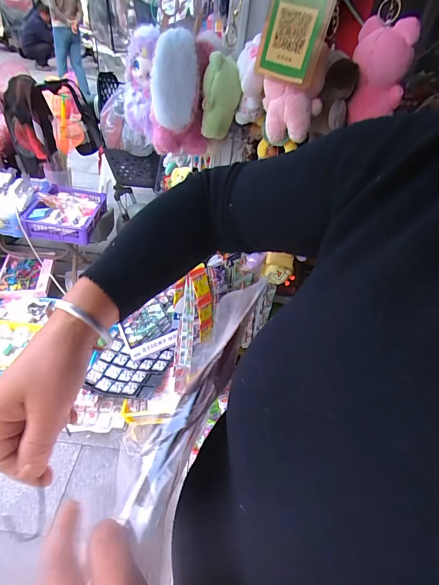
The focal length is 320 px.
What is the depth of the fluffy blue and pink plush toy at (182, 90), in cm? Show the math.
Endpoints: (183, 28), (175, 153)
Real span: about 20.0 cm
Span in pixels = sqrt((183 - 175)^2 + (153 - 28)^2) = 125 px
Depth = focal length * real span / span in pixels = 320 * 20.0 / 125 = 51.2 cm
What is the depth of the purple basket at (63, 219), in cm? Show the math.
Endpoints: (23, 212), (97, 223)
Real span: about 37.5 cm
Span in pixels = sqrt((97 - 23)^2 + (223 - 212)^2) = 75 px
Depth = focal length * real span / span in pixels = 320 * 37.5 / 75 = 160.0 cm
